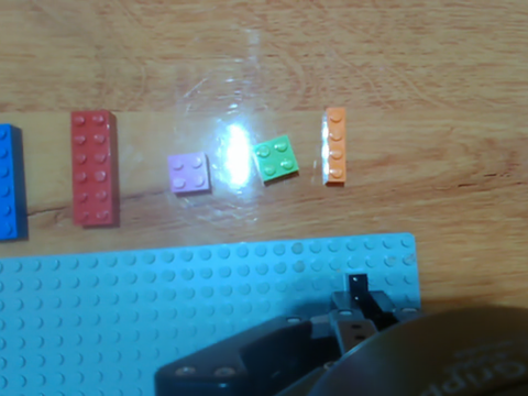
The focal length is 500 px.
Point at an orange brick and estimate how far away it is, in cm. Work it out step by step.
Location: (333, 119)
Endpoints: (334, 108), (334, 182)
Span in the image = 182 - 108 = 74 px
Physical span ≈ 3.2 cm
Depth = focal length * physical span / span in the image = 500 * 3.2 / 74 = 21.6 cm
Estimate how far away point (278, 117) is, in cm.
22.1
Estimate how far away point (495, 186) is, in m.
0.221
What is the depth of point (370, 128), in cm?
22.2
